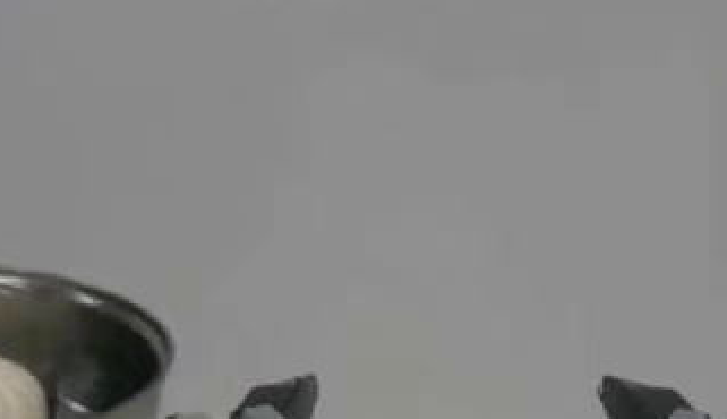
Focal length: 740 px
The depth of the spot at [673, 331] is 16 inches.
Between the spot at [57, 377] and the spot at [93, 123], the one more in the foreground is the spot at [57, 377].
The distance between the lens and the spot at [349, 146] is 22 inches.
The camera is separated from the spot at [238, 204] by 24 inches.
